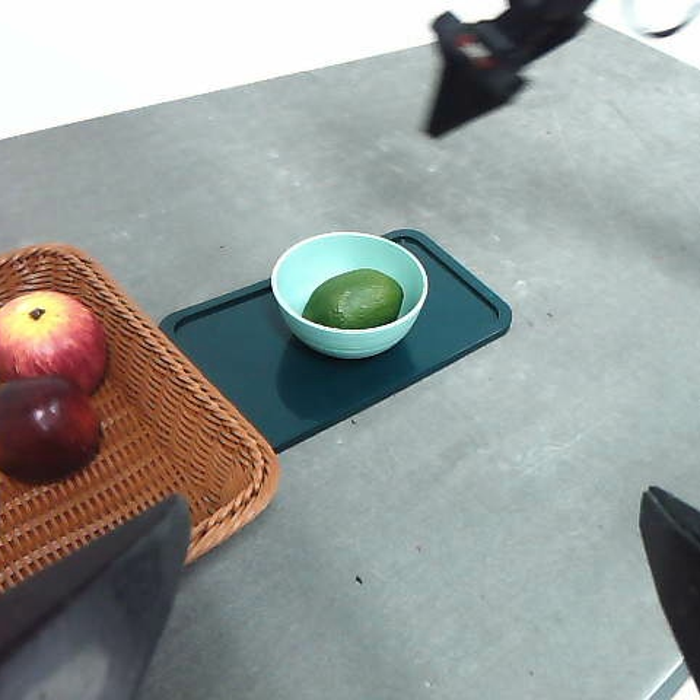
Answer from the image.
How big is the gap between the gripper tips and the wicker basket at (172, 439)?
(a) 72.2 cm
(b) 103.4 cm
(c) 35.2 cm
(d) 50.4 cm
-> c
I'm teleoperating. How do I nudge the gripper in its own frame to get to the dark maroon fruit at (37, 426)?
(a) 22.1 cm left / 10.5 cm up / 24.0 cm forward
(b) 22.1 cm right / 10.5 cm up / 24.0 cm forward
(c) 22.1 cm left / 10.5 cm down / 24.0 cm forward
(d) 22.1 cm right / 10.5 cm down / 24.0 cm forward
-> c
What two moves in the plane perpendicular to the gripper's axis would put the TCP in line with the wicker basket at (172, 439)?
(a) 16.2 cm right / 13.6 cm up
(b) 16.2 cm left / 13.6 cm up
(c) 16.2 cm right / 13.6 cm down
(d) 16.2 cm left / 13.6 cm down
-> d
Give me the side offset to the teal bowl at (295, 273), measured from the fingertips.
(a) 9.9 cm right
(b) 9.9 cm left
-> b
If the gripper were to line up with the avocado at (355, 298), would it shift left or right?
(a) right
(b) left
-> b
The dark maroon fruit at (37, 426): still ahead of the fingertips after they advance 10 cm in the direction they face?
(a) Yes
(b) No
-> a
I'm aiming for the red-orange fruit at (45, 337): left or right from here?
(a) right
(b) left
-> b
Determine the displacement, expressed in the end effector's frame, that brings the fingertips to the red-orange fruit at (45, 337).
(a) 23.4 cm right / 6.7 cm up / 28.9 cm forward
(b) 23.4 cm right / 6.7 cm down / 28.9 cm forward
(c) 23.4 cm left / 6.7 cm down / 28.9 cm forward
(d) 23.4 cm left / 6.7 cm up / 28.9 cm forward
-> c
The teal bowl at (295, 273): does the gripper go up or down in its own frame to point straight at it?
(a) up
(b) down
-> b
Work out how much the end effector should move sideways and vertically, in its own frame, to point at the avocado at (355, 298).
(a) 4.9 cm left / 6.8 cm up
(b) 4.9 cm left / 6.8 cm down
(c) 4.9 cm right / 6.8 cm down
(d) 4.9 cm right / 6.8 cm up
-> b
